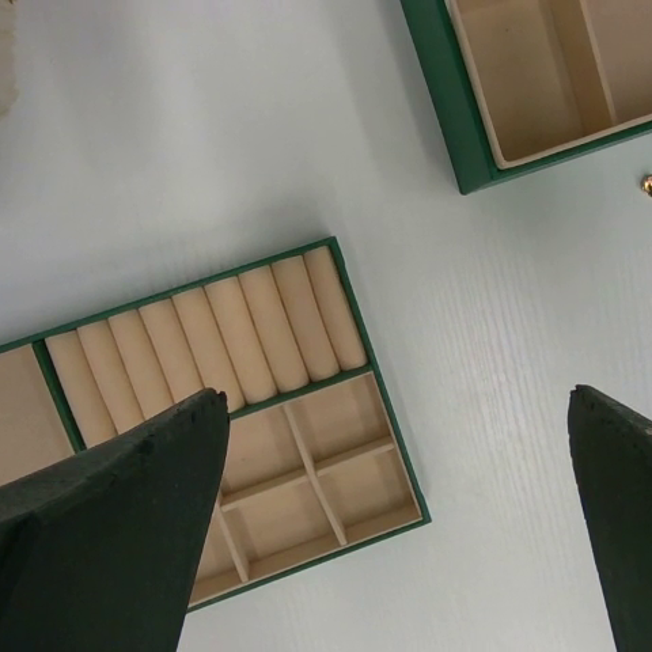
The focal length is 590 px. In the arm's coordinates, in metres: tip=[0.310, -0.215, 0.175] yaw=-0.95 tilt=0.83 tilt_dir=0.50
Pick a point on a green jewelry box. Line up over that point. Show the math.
Green jewelry box: at (251, 333)
Going straight down, the gripper lands at: (361, 347)
Gap right in the image ≈ -0.053 m
Gap up in the image ≈ 0.007 m
Image right, in the arm's axes = (cos(yaw), sin(yaw)) = (cos(-0.95), sin(-0.95)) = (0.582, -0.813)
Image up, in the arm's axes = (-sin(yaw), cos(yaw)) = (0.813, 0.582)
Move = gap right × image right + gap up × image up = -0.053 × (0.582, -0.813) + 0.007 × (0.813, 0.582) = (-0.025, 0.047) m
Goal = tip + move = (0.310, -0.215) + (-0.025, 0.047) = (0.285, -0.168) m
Distance to move = √((-0.025)² + 0.047²) = 0.053 m
Lined up to begin with (within 0.02 m)? 0.053 ≥ 0.02, so no
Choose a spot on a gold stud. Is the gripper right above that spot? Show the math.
Gold stud: at (651, 186)
Going straight down, the gripper lands at: (361, 347)
Gap right in the image ≈ 0.162 m
Gap up in the image ≈ 0.083 m
Image right, in the arm's axes = (cos(yaw), sin(yaw)) = (cos(-0.95), sin(-0.95)) = (0.582, -0.813)
Image up, in the arm's axes = (-sin(yaw), cos(yaw)) = (0.813, 0.582)
Move = gap right × image right + gap up × image up = 0.162 × (0.582, -0.813) + 0.083 × (0.813, 0.582) = (0.162, -0.083) m
Goal = tip + move = (0.310, -0.215) + (0.162, -0.083) = (0.472, -0.298) m
Distance to move = √(0.162² + (-0.083)²) = 0.182 m
Lined up (within 0.02 m)? 0.182 ≥ 0.02, so no
